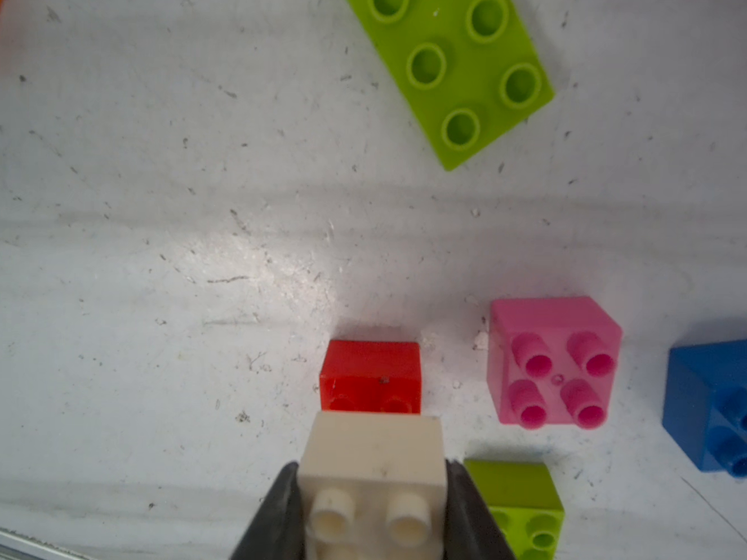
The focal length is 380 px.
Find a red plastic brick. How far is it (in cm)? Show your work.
Location: (369, 377)
Endpoints: (320, 374), (420, 378)
Size in the image = √((420 - 320)² + (378 - 374)²) = 100 px
True size ≈ 3.0 cm
Depth = focal length · true size / size in the image = 380 · 3.0 / 100 = 11.4 cm
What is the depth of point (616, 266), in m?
0.118
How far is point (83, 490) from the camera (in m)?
0.164
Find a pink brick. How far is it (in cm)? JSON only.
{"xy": [553, 349], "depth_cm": 10.7}
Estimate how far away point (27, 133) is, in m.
0.114
